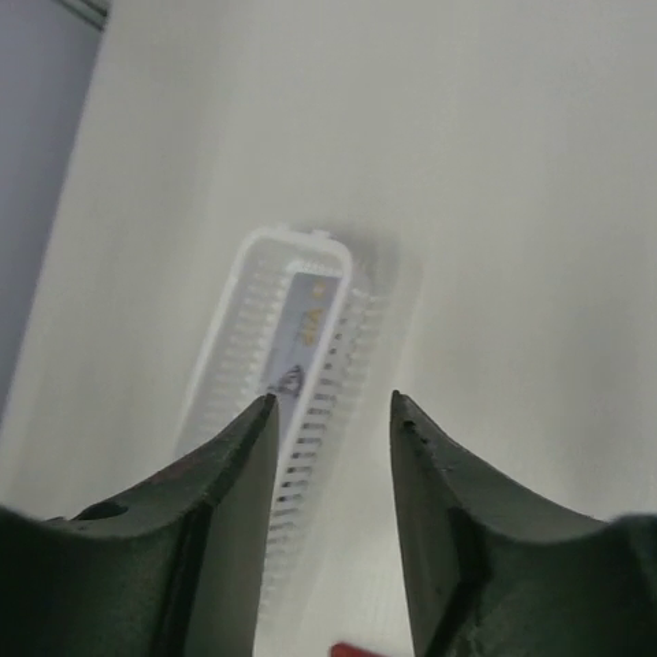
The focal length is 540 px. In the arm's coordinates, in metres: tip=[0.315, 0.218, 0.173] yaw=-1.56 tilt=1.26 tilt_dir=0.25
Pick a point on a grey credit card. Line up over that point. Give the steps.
Grey credit card: pixel (312, 293)
Going straight down, the gripper lands at: (523, 451)
Error right in the picture ~ -0.135 m
Error up in the picture ~ 0.115 m
Picture right, in the arm's axes = (cos(yaw), sin(yaw)) = (cos(-1.56), sin(-1.56)) = (0.011, -1.000)
Picture up, in the arm's axes = (-sin(yaw), cos(yaw)) = (1.000, 0.011)
Move = error right * picture right + error up * picture up = -0.135 * (0.011, -1.000) + 0.115 * (1.000, 0.011) = (0.114, 0.136) m
New position = tip + move = (0.315, 0.218) + (0.114, 0.136) = (0.429, 0.354) m
Length of the move = sqrt(0.114**2 + 0.136**2) = 0.177 m
Lined up already (within 0.02 m)? 0.177 >= 0.02, so no
